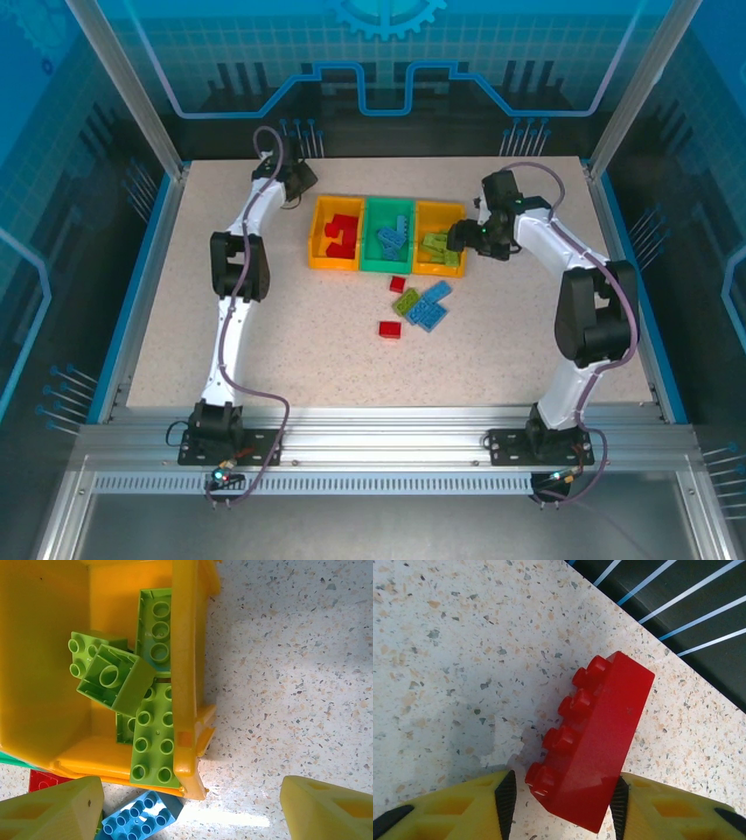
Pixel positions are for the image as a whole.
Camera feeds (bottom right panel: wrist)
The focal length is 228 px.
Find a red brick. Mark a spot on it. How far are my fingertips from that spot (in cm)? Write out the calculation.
Where the fingertips would meet: pixel (562, 783), depth ≈ 9.3 cm
Red brick: pixel (597, 741), depth ≈ 8.4 cm
Ahead = object depth - fingertip depth = 8.4 - 9.3 = -0.9 cm
Right of the fingertips ≈ 1.3 cm
Down from the fingertips ≈ -1.9 cm
Distance = √(ahead² + right² + down²) = √((-0.9)² + 1.3² + (-1.9)²) = 2.5 cm
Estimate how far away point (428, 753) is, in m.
0.086
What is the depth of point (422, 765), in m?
0.084
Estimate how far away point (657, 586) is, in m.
0.118
